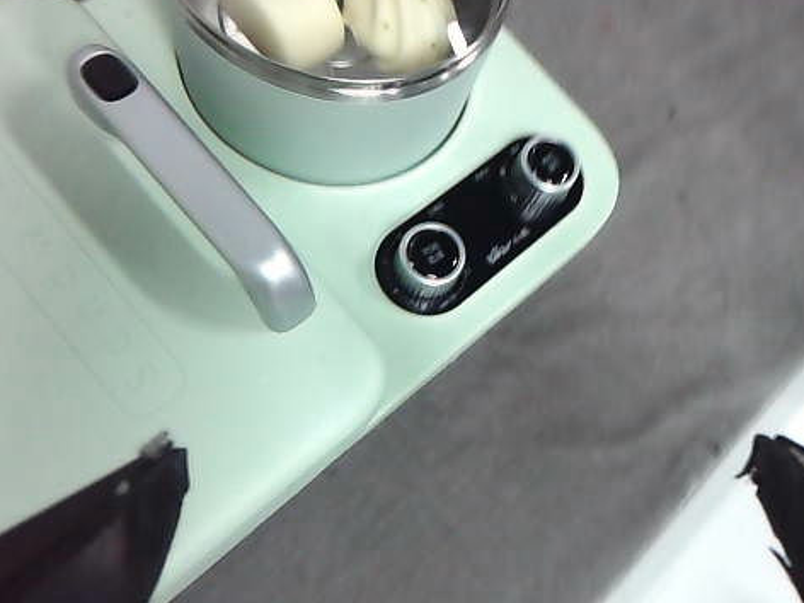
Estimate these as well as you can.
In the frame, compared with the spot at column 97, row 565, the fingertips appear higher.
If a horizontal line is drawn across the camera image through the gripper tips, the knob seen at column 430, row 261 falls above it.
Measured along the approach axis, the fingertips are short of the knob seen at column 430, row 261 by 0.247 m.
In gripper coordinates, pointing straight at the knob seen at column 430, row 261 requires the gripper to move down.
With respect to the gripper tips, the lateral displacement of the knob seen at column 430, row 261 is 0.022 m left.
